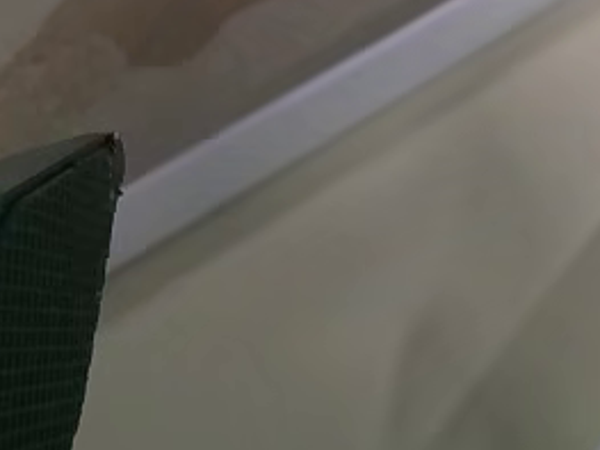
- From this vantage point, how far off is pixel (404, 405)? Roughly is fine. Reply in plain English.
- The camera sees pixel (404, 405) at a depth of 0.15 m.
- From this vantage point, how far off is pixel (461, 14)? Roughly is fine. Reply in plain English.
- The camera sees pixel (461, 14) at a depth of 0.17 m.
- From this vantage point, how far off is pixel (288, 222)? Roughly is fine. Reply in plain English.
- The camera sees pixel (288, 222) at a depth of 0.17 m.
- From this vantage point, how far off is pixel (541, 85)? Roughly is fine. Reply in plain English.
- The camera sees pixel (541, 85) at a depth of 0.17 m.
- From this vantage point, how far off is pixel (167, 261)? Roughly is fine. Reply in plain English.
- The camera sees pixel (167, 261) at a depth of 0.17 m.
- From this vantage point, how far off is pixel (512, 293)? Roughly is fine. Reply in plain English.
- The camera sees pixel (512, 293) at a depth of 0.15 m.
